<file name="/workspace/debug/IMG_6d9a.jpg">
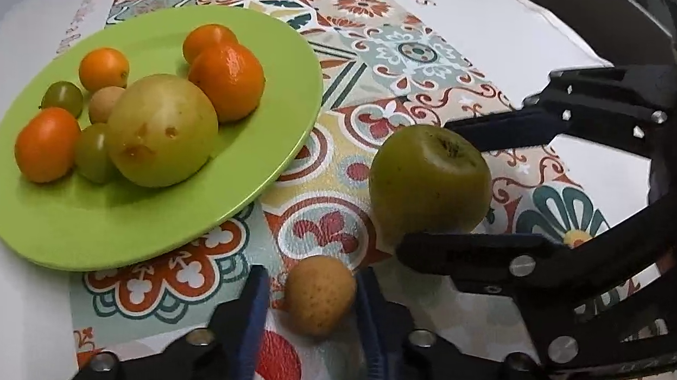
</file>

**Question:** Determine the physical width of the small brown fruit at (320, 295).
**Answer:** approx. 24 mm

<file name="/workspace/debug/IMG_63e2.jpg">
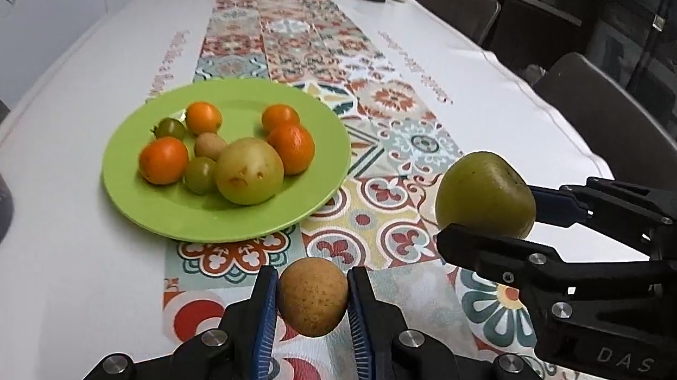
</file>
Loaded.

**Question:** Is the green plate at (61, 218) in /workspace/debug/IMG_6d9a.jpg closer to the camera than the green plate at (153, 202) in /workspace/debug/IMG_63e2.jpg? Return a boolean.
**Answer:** true

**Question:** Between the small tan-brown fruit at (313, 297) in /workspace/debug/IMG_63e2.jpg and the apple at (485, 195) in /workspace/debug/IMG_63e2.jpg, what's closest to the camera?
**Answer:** the small tan-brown fruit

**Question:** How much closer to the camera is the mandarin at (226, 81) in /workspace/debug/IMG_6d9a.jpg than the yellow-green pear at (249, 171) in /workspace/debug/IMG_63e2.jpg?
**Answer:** 72 mm

